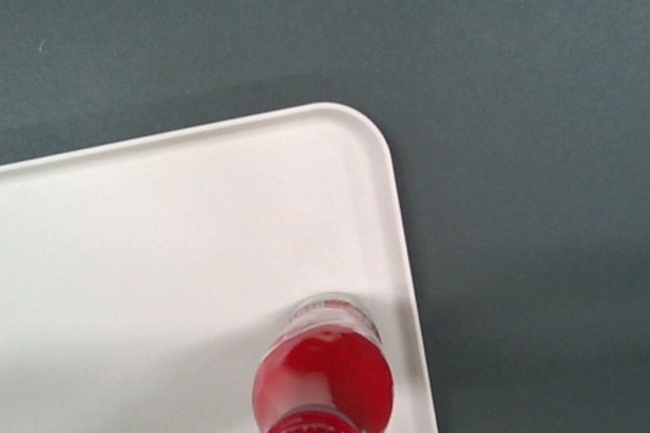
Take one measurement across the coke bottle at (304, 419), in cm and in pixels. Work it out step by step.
Actual size ≈ 4.3 cm
Opposite edges: (257, 418), (387, 422)
Apparent size = √((387 − 257)² + (422 − 418)²) = 130 px
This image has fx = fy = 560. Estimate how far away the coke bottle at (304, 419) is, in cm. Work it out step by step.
Depth = focal length × actual size ÷ apparent size = 560 × 4.3 ÷ 130 = 18.5 cm
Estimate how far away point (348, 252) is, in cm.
30.4
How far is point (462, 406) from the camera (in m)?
0.324
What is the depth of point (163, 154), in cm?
29.2
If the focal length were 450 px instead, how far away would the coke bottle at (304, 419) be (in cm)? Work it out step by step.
Depth = focal length × actual size ÷ apparent size = 450 × 4.3 ÷ 130 = 14.9 cm
